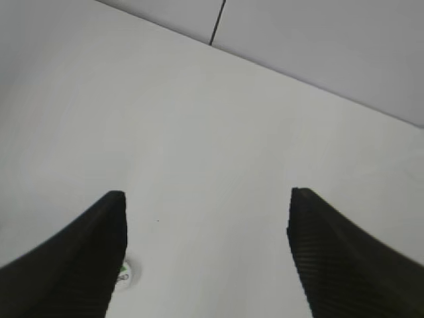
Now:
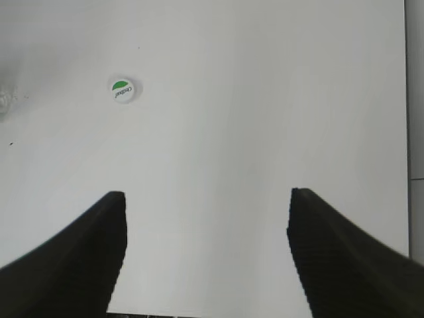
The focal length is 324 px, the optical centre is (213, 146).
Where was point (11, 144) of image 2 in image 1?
out of view
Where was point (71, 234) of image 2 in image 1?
on the gripper
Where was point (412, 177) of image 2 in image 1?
out of view
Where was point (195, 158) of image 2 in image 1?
out of view
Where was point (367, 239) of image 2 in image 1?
on the gripper
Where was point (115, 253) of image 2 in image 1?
on the gripper
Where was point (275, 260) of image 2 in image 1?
out of view
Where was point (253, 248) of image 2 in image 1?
out of view
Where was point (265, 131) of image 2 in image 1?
out of view
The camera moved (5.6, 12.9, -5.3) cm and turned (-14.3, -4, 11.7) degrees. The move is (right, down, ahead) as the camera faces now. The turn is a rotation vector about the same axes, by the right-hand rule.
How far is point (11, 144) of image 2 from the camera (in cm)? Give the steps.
Match in image 1: out of view, so can't triangulate
Estimated depth ~ 39.7 cm
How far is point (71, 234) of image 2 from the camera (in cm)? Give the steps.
Match in image 1: it moves with the camera, so can't triangulate
Estimated depth ~ 8.7 cm
